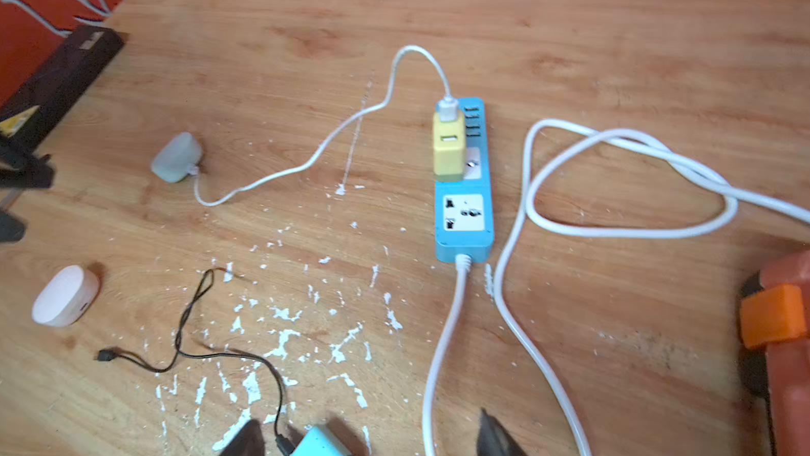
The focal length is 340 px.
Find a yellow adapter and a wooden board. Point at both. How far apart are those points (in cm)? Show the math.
Yellow adapter: pixel (450, 130), depth ~ 28.4 cm
Wooden board: pixel (733, 68), depth ~ 35.3 cm
Gap across the image ~ 31.8 cm
Depth gap = 35.3 - 28.4 = 6.9 cm
Total distance = sqrt(gap across the image**2 + depth gap**2) = sqrt(31.8**2 + 6.9**2) = 32.5 cm
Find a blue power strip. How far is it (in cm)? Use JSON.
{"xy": [463, 201], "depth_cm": 30.8}
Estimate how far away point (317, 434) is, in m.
0.253
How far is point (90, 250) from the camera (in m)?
0.399
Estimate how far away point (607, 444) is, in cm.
24.1
